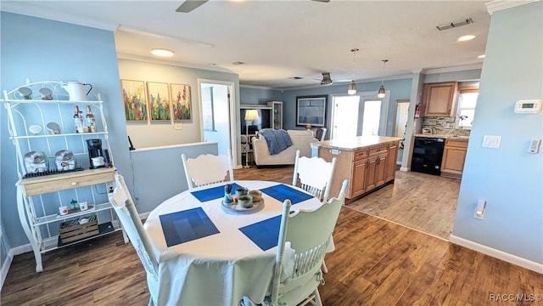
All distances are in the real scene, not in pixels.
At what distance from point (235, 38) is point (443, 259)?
333 centimetres

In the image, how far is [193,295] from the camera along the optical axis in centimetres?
100

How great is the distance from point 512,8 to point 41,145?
4502 millimetres

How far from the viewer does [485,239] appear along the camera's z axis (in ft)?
7.08

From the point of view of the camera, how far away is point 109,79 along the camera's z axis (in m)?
2.36

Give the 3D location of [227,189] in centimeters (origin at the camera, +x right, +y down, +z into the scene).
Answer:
(-31, 26, 151)

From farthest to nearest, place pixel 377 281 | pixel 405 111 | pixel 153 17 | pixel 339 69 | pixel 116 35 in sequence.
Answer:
pixel 405 111 > pixel 339 69 > pixel 116 35 > pixel 153 17 > pixel 377 281

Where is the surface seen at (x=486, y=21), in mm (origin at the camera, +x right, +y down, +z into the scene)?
(2208, -1346, 2197)

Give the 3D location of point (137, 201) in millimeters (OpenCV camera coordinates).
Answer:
(-1760, 638, 2801)

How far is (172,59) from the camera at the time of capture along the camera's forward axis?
3.75 meters

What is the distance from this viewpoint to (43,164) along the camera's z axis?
2008 mm

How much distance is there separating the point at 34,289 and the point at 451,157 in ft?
21.5

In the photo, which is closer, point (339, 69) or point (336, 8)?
point (336, 8)

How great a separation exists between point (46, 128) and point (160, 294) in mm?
2232

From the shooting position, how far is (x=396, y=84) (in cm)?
561

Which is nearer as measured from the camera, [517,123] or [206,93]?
[517,123]

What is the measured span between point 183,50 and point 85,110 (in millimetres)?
1581

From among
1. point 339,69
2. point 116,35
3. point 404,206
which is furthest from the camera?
point 339,69

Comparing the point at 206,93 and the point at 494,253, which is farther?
the point at 206,93

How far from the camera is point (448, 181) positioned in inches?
177

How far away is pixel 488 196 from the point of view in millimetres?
2105

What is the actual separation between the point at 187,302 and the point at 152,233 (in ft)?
1.36

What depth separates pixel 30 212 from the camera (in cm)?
189
